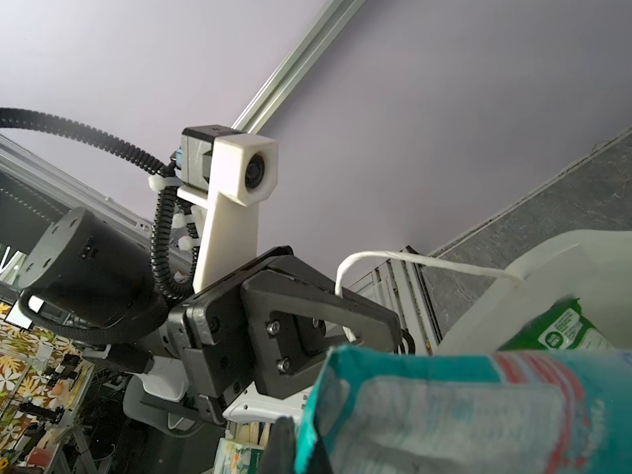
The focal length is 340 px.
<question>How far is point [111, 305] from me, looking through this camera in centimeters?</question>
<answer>20.7 centimeters</answer>
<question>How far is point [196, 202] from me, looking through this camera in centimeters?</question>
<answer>18.0 centimeters</answer>
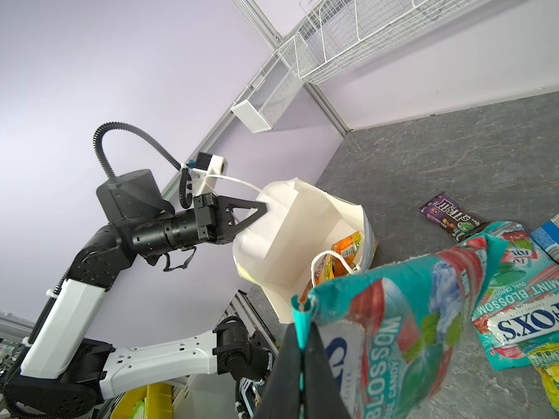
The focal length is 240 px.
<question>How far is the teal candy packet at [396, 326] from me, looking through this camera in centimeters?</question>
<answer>9.5 centimeters</answer>
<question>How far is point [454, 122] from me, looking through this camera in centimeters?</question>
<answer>54.9 centimeters</answer>
